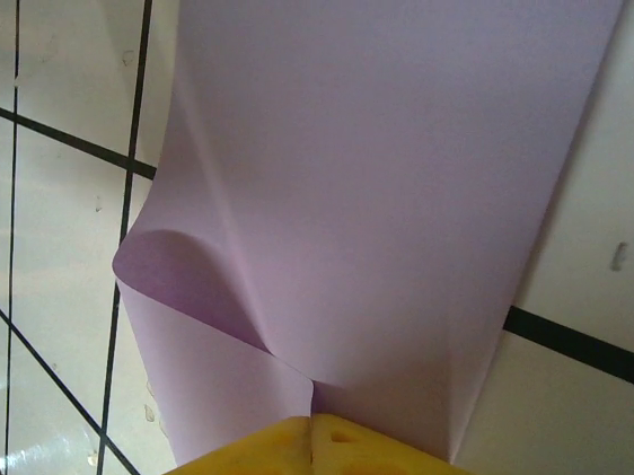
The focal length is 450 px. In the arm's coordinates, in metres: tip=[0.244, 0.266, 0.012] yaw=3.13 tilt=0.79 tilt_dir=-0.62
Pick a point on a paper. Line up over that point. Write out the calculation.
Paper: at (392, 169)
Going straight down, the gripper lands at: (320, 435)
Error right in the image ≈ 0.018 m
Error up in the image ≈ 0.053 m
Image right, in the arm's axes = (cos(yaw), sin(yaw)) = (cos(3.13), sin(3.13)) = (-1.000, 0.012)
Image up, in the arm's axes = (-sin(yaw), cos(yaw)) = (-0.012, -1.000)
Move = error right × image right + error up × image up = 0.018 × (-1.000, 0.012) + 0.053 × (-0.012, -1.000) = (-0.019, -0.053) m
Target = tip + move = (0.244, 0.266) + (-0.019, -0.053) = (0.225, 0.213) m
Distance to move = √((-0.019)² + (-0.053)²) = 0.056 m
Lined up before moving (within 0.02 m)? 0.056 ≥ 0.02, so no
